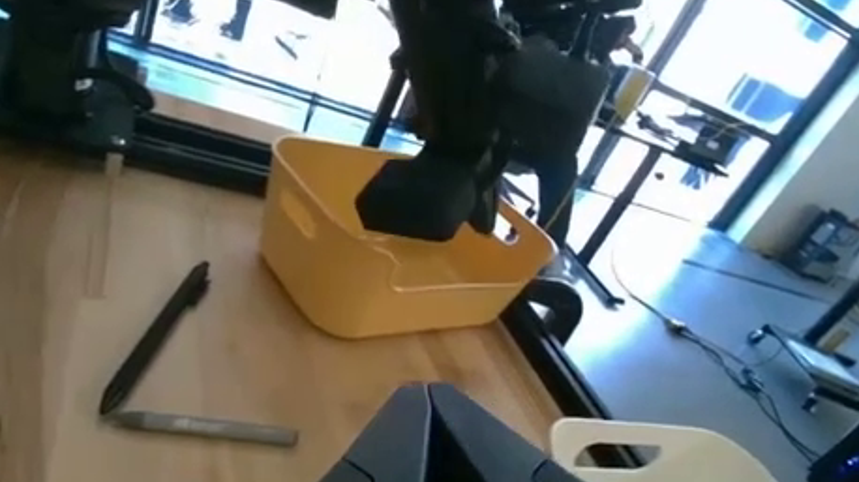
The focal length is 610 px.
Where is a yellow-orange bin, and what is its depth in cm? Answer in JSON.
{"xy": [374, 284], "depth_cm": 36.2}
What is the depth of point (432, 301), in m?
0.406
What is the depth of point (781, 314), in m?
4.020
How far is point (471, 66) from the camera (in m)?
0.362
